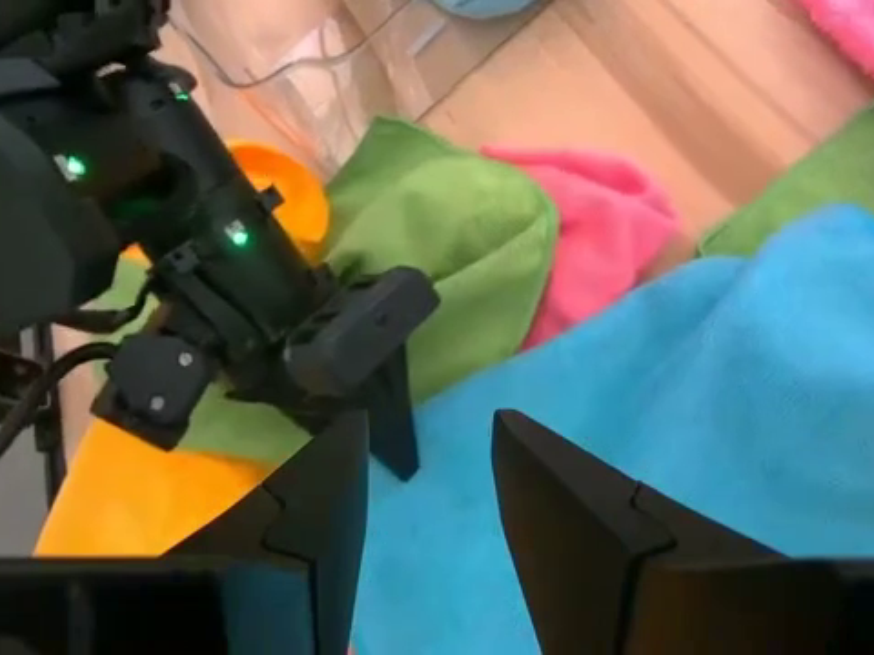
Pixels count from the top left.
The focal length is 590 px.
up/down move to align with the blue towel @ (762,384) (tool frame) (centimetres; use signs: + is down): 5
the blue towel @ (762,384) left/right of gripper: right
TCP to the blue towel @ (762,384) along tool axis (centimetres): 12
